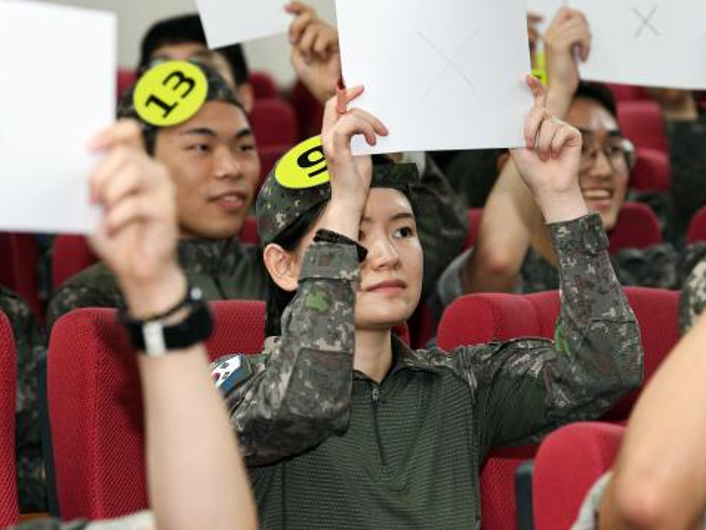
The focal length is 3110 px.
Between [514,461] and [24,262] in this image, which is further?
[24,262]

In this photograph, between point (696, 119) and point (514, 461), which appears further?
point (696, 119)

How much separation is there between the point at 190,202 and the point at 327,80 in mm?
409

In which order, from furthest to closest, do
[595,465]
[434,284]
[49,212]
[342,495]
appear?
1. [434,284]
2. [342,495]
3. [595,465]
4. [49,212]

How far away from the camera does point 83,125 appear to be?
281 cm

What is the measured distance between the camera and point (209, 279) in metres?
6.56

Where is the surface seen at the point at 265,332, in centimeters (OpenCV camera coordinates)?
(-15, 11, 516)

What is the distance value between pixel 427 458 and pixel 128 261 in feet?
5.75

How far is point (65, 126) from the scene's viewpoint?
2797 mm

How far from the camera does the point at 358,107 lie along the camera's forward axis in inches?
176

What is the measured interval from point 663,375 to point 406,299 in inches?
58.5

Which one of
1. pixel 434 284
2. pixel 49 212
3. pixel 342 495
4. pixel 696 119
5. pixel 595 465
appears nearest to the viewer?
pixel 49 212

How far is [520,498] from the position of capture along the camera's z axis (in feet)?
12.4

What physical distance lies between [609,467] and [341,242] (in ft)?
2.73

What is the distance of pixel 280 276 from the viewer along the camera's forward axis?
15.9ft

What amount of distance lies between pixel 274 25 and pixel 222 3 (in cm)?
13

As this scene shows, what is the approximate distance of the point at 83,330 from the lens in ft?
15.7

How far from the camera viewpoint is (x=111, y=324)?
4819 millimetres

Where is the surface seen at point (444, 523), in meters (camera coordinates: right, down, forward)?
(0.13, 0.36, 4.34)

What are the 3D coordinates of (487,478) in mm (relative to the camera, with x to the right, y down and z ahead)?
(207, 329, 4786)

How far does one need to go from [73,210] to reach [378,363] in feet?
6.24

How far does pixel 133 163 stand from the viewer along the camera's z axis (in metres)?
2.74

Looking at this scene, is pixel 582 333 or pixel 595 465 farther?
pixel 582 333
